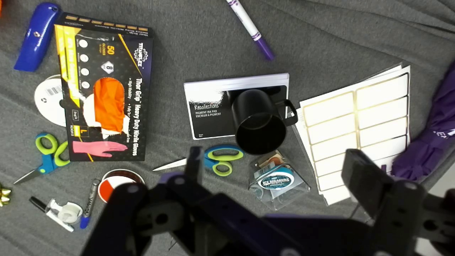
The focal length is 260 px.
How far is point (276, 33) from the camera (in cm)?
45.2
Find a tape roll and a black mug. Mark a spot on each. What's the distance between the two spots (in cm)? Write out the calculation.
Tape roll: at (48, 91), depth ≈ 46.2 cm
Black mug: at (260, 123), depth ≈ 48.7 cm
Gap in the image plane ≈ 38.2 cm
Depth gap = 48.7 - 46.2 = 2.5 cm
Straight-line distance = sqrt(gap in the image plane^2 + depth gap^2) = sqrt(38.2^2 + 2.5^2) = 38.3 cm
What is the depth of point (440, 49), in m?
0.482
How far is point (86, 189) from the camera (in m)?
0.615
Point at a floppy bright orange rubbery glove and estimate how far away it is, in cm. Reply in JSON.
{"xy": [108, 88], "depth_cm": 40.6}
